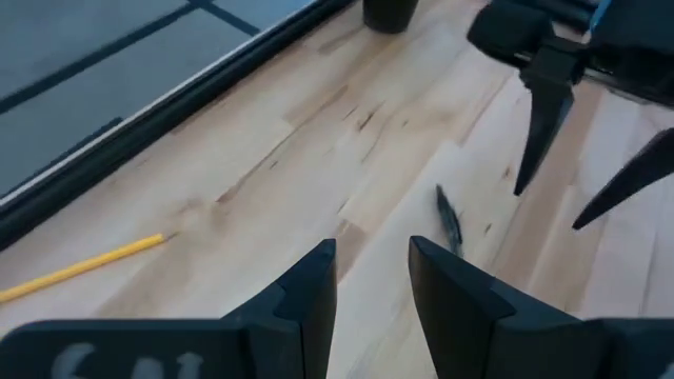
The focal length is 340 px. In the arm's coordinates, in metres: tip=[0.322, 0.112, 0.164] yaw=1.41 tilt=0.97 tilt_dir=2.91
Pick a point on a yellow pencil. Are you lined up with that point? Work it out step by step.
Yellow pencil: at (127, 251)
Where the gripper would land, going straight down: (329, 354)
Gap right in the image ≈ -0.162 m
Gap up in the image ≈ 0.070 m
Image right, in the arm's axes = (cos(yaw), sin(yaw)) = (cos(1.41), sin(1.41)) = (0.160, 0.987)
Image up, in the arm's axes = (-sin(yaw), cos(yaw)) = (-0.987, 0.160)
Move = gap right × image right + gap up × image up = -0.162 × (0.160, 0.987) + 0.070 × (-0.987, 0.160) = (-0.095, -0.149) m
Goal = tip + move = (0.322, 0.112) + (-0.095, -0.149) = (0.227, -0.037) m
Length of the move = √((-0.095)² + (-0.149)²) = 0.177 m
Lined up (within 0.02 m)? 0.177 ≥ 0.02, so no
